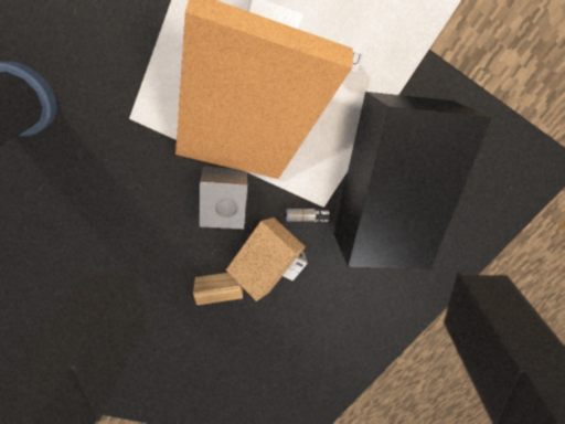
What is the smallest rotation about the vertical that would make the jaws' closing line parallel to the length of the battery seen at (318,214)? about 5 deg
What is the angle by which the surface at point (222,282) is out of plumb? about 0 deg
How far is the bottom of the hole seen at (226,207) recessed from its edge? about 0.9 cm
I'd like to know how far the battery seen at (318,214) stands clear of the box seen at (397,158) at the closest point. about 1.9 cm
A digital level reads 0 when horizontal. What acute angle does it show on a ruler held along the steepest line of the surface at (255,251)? about 38 deg
